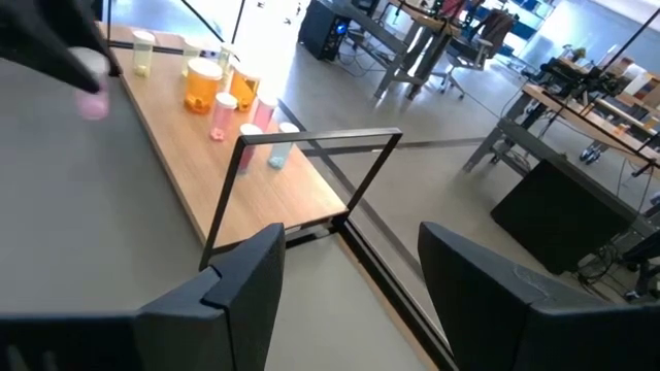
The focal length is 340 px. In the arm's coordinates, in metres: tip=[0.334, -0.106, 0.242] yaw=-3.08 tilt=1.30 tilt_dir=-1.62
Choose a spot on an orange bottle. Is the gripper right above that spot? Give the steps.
Orange bottle: pixel (204, 71)
Spot straight below the gripper: below the picture
Offset right in the picture ~ -0.136 m
Offset up in the picture ~ 0.366 m
Picture right, in the arm's axes = (cos(yaw), sin(yaw)) = (cos(-3.08), sin(-3.08)) = (-0.998, -0.062)
Picture up, in the arm's axes = (-sin(yaw), cos(yaw)) = (0.062, -0.998)
Move = offset right * picture right + offset up * picture up = -0.136 * (-0.998, -0.062) + 0.366 * (0.062, -0.998) = (0.158, -0.357) m
Target = tip + move = (0.334, -0.106) + (0.158, -0.357) = (0.492, -0.463) m
Length of the move = sqrt(0.158**2 + (-0.357)**2) = 0.390 m
Lined up (within 0.02 m)? 0.390 >= 0.02, so no
